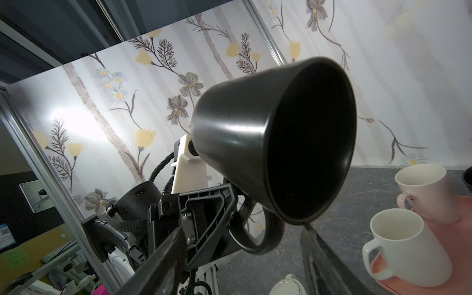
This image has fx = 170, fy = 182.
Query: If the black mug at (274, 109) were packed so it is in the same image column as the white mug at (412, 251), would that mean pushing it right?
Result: Yes
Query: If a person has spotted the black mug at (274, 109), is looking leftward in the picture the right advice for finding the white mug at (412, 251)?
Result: No
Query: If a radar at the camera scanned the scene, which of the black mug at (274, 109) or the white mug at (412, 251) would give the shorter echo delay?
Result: The black mug
